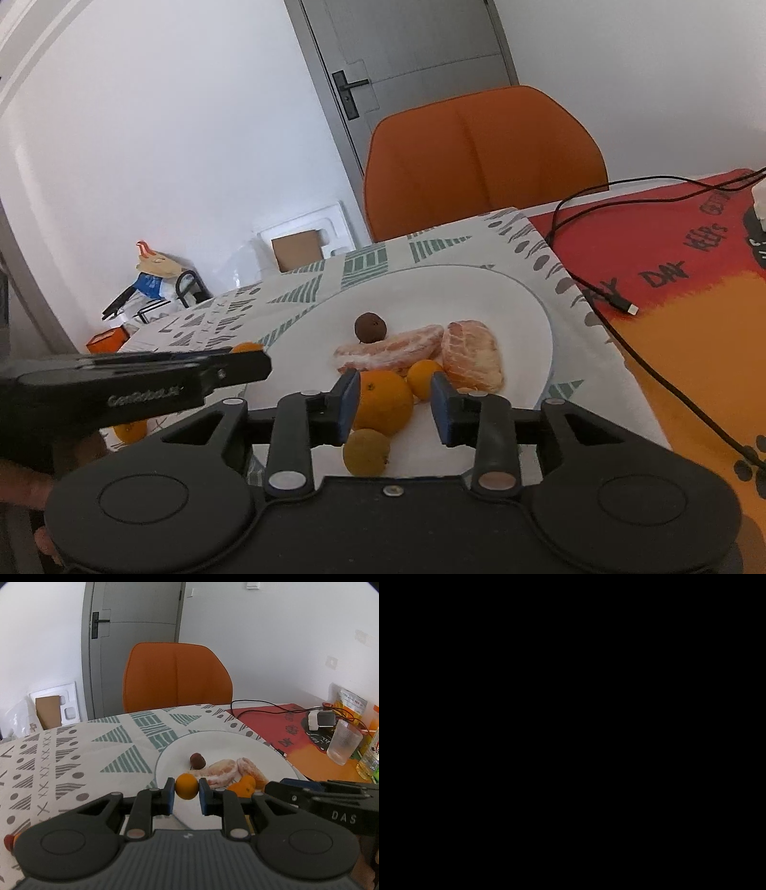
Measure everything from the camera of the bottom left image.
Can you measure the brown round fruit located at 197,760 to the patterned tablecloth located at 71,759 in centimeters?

21.0cm.

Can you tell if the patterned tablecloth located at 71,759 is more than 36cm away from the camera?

No.

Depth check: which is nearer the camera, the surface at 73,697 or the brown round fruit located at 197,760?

The brown round fruit located at 197,760.

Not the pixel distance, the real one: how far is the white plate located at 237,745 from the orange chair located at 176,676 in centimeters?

49.5cm.

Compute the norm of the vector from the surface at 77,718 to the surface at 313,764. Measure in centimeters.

166.0cm.

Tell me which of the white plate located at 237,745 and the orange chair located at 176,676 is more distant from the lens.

The orange chair.

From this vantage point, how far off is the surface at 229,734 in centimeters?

30.4cm.

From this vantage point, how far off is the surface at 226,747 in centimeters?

29.6cm.

